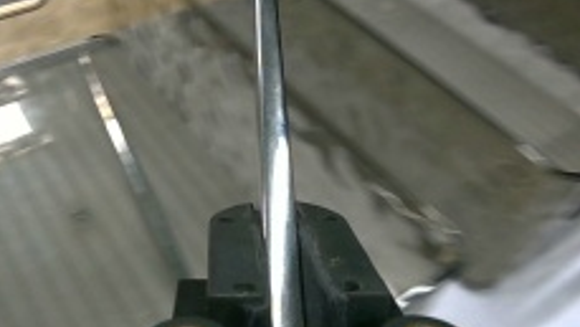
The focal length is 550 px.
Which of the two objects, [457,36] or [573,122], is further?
[457,36]

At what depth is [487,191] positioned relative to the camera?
216mm

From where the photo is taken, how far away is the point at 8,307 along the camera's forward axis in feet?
0.68

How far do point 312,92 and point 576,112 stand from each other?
0.17 meters

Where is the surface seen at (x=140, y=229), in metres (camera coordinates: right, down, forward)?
(-0.068, 0.030, 0.242)

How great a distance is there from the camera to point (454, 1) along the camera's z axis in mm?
391

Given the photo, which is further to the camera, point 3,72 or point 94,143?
point 3,72

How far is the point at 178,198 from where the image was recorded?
10.13 inches

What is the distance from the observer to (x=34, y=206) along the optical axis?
0.798ft

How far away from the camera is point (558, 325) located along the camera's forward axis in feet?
0.79

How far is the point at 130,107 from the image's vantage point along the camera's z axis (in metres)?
0.30

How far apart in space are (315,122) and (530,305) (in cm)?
13.1

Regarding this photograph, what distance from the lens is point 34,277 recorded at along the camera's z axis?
0.22 meters

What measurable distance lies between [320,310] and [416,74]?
0.525ft

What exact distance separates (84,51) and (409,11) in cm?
22.0

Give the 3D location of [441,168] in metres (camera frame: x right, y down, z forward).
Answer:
(0.061, 0.003, 0.232)

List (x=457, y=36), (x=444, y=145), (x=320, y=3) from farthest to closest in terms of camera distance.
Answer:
(x=457, y=36) > (x=320, y=3) > (x=444, y=145)

